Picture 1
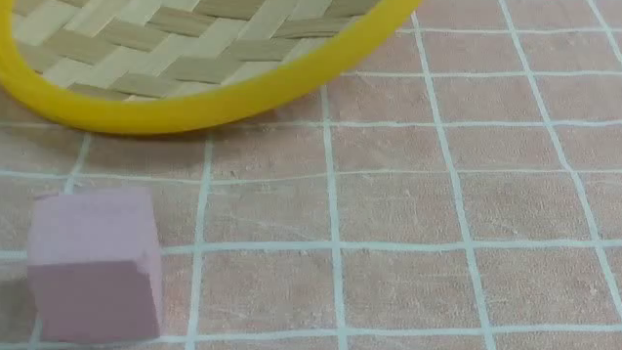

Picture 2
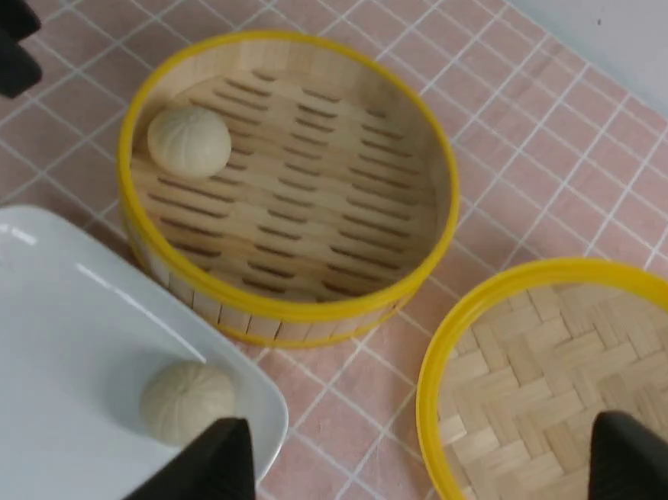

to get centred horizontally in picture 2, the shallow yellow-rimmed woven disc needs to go left.
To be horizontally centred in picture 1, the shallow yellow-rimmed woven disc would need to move right.
